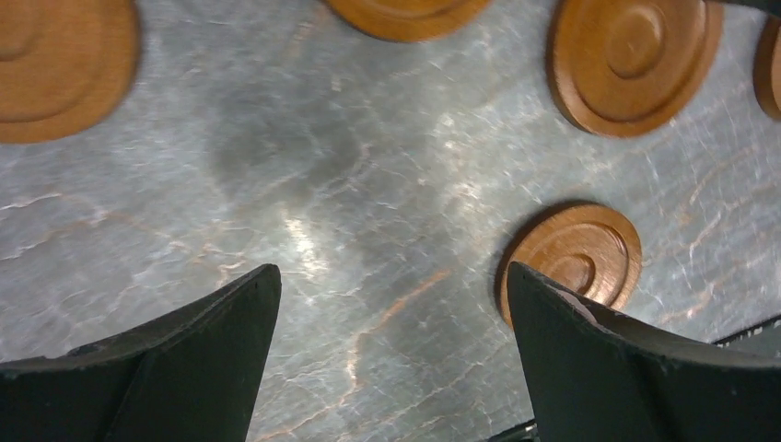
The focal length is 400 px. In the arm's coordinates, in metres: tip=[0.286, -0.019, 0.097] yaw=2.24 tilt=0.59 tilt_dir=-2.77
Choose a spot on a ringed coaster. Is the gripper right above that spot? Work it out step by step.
Ringed coaster: at (633, 48)
Going straight down, the gripper lands at: (363, 207)
Offset right in the image ≈ 0.160 m
Offset up in the image ≈ 0.088 m
Image right, in the arm's axes = (cos(yaw), sin(yaw)) = (cos(2.24), sin(2.24)) = (-0.620, 0.784)
Image up, in the arm's axes = (-sin(yaw), cos(yaw)) = (-0.784, -0.620)
Move = offset right × image right + offset up × image up = 0.160 × (-0.620, 0.784) + 0.088 × (-0.784, -0.620) = (-0.168, 0.071) m
Target = tip + move = (0.286, -0.019) + (-0.168, 0.071) = (0.118, 0.052) m
Distance to move = √((-0.168)² + 0.071²) = 0.182 m
Lined up (within 0.02 m)? 0.182 ≥ 0.02, so no
